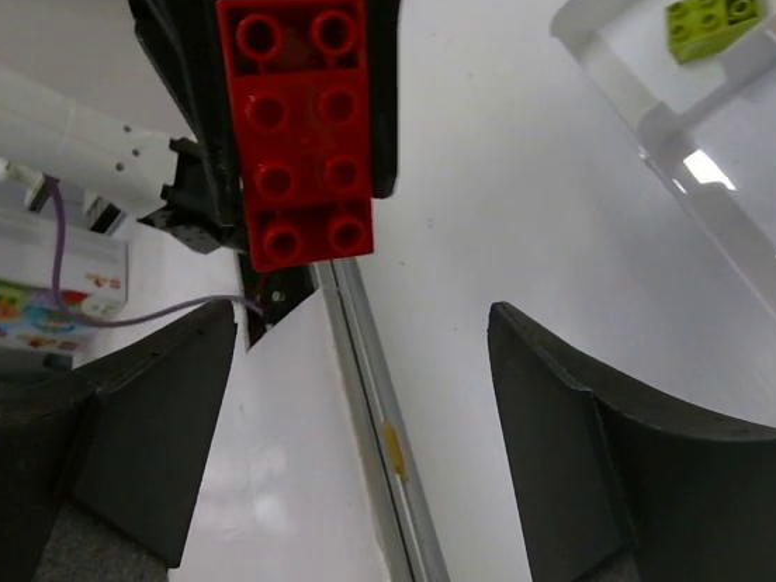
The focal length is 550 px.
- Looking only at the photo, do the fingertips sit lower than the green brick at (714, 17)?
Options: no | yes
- yes
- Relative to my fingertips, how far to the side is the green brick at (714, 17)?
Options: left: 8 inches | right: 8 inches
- right: 8 inches
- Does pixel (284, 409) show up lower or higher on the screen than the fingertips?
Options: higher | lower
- lower
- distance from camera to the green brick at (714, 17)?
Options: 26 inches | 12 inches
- 12 inches
